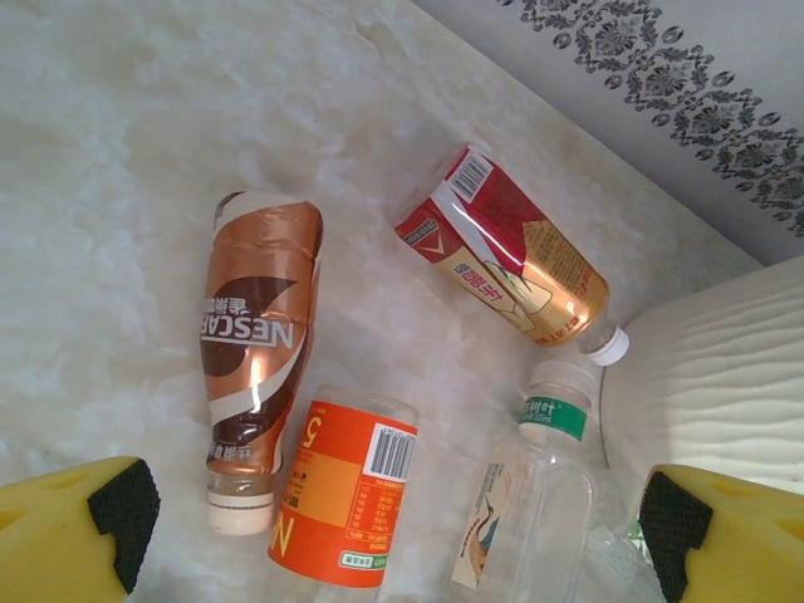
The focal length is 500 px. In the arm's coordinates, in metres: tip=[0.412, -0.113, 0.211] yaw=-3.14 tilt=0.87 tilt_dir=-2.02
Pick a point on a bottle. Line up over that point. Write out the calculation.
Bottle: pixel (336, 520)
Going straight down, the gripper lands at: (237, 468)
Gap right in the image ≈ 0.040 m
Gap up in the image ≈ -0.021 m
Image right, in the arm's axes = (cos(yaw), sin(yaw)) = (cos(-3.14), sin(-3.14)) = (-1.000, -0.002)
Image up, in the arm's axes = (-sin(yaw), cos(yaw)) = (0.002, -1.000)
Move = gap right · image right + gap up · image up = 0.040 · (-1.000, -0.002) + (-0.021) · (0.002, -1.000) = (-0.040, 0.021) m
Goal = tip + move = (0.412, -0.113) + (-0.040, 0.021) = (0.372, -0.092) m
Length of the move = √((-0.040)² + 0.021²) = 0.045 m
Lined up before the move (within 0.02 m)? 0.045 ≥ 0.02, so no
